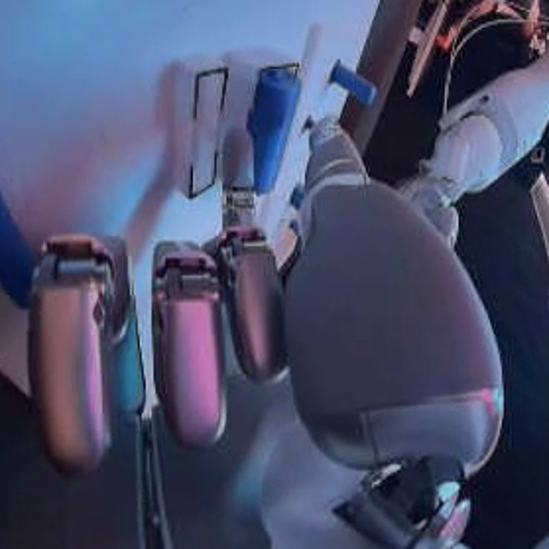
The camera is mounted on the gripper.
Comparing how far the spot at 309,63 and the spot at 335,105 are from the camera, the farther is the spot at 335,105.
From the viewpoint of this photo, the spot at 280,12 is 12 centimetres away.
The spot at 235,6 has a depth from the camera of 10 centimetres.
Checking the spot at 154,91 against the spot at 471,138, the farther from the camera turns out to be the spot at 471,138.
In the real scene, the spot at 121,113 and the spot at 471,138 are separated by 45 centimetres, point to point.
